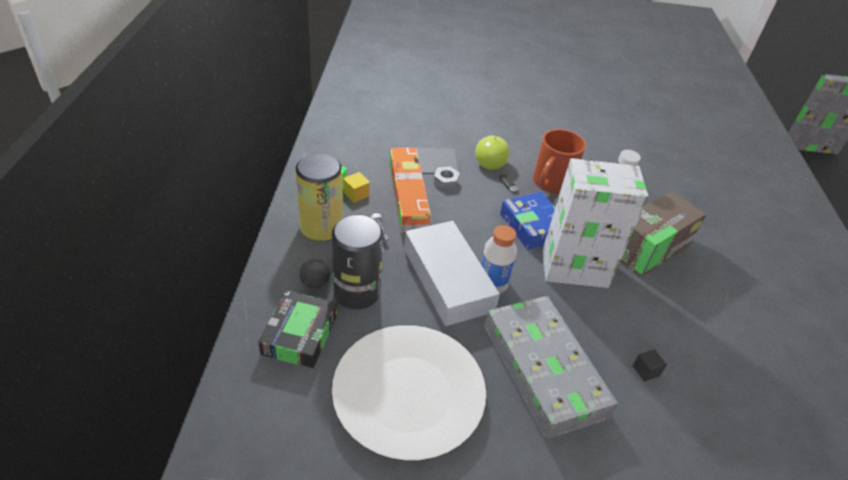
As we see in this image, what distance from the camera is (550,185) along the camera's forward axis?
3.487 feet

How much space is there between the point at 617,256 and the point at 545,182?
0.225m

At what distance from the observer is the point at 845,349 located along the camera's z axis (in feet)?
2.868

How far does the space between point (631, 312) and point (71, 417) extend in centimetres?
76.9

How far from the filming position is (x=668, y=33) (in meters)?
1.579

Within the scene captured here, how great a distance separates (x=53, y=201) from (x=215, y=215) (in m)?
0.540

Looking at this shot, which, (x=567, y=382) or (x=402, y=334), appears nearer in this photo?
(x=567, y=382)

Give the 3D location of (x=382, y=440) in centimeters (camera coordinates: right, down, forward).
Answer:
(-4.7, 22.9, 70.5)

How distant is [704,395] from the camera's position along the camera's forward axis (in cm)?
79.9

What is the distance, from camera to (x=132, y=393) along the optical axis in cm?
95.8

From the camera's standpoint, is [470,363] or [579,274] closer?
[470,363]

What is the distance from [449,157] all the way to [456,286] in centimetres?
34.6

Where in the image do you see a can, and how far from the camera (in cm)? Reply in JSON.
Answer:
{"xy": [319, 195], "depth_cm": 87.5}

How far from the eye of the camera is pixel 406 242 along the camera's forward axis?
3.036 ft

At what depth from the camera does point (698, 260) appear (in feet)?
3.219

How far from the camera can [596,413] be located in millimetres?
735

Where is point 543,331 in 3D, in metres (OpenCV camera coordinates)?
(0.156, 0.120, 0.806)
